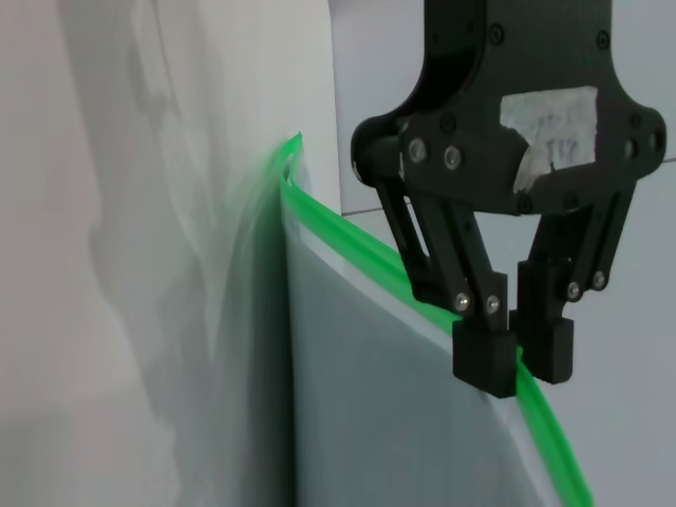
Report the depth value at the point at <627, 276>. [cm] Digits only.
46.7

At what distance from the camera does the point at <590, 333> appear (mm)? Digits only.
463

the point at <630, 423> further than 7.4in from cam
yes

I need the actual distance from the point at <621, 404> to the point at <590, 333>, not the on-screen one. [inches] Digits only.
2.0

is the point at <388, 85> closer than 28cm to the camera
no

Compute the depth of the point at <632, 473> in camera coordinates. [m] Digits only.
0.428

